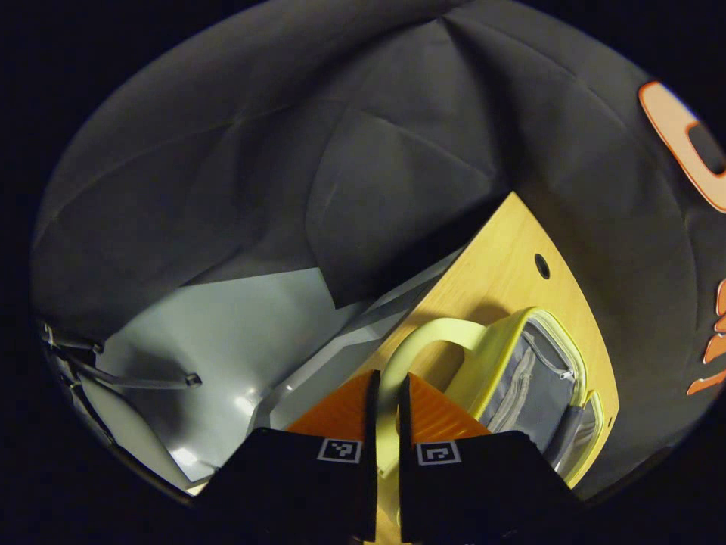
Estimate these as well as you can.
In this picture, how far from the camera is the point at <451, 368> (mm)? Use a full sentence.
Answer: The range from the camera to the point at <451, 368> is 189 millimeters.
In this picture, how far from the camera is the point at <254, 401> (mm)? Use a full sentence.
Answer: The range from the camera to the point at <254, 401> is 654 millimeters.
In this picture, how far from the camera is the point at <584, 257> (mm)? Use a full sentence.
Answer: The range from the camera to the point at <584, 257> is 346 millimeters.
In this picture, how far from the camera is the point at <227, 403> (mm)? Use a full sentence.
Answer: The range from the camera to the point at <227, 403> is 617 millimeters.
